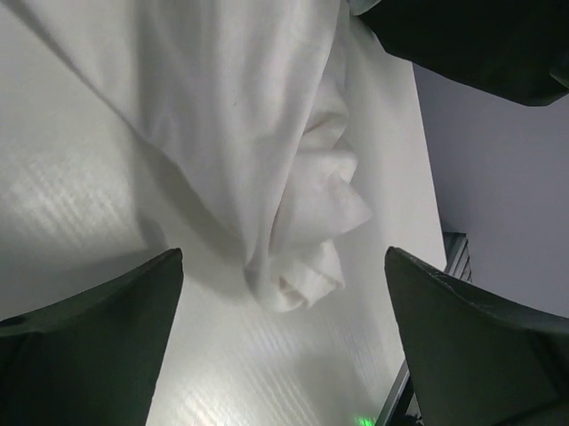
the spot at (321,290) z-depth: 0.184 m
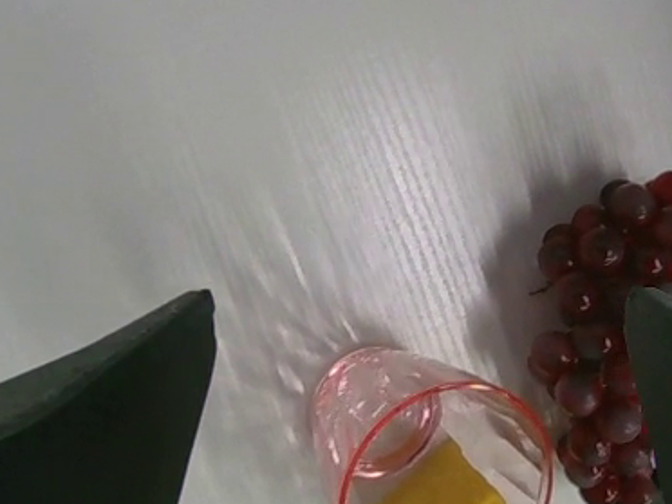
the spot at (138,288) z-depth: 0.305 m
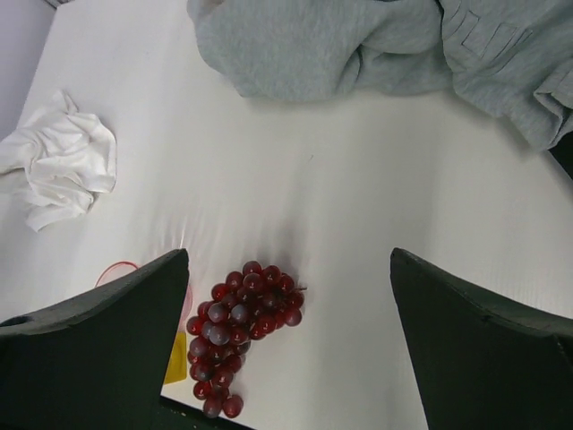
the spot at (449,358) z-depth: 0.095 m
